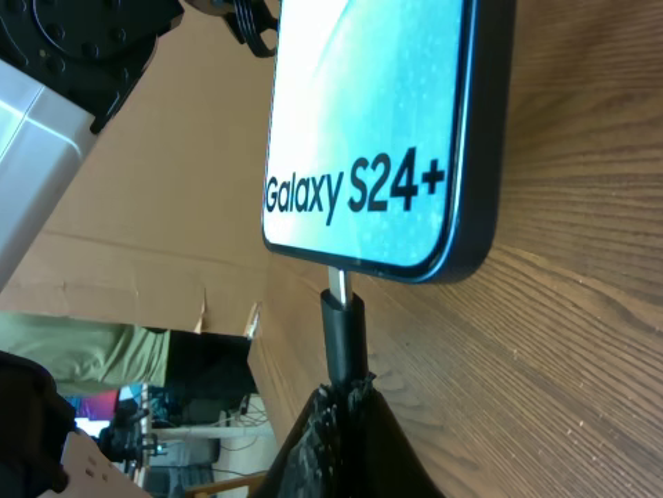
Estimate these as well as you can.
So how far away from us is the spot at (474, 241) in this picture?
2.2 inches
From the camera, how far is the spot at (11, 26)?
7.6 inches
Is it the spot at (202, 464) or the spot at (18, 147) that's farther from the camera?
the spot at (202, 464)
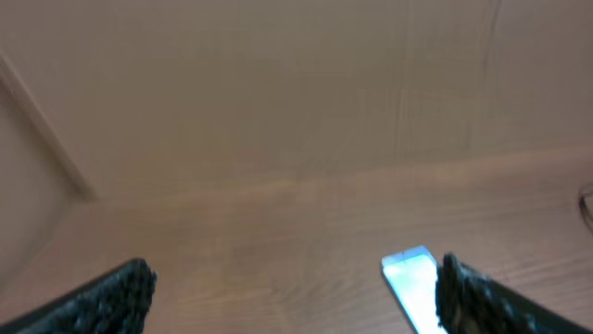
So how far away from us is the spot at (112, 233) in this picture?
23.5 inches
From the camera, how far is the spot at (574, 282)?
15.3 inches
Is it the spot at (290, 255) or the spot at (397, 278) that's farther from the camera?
the spot at (290, 255)
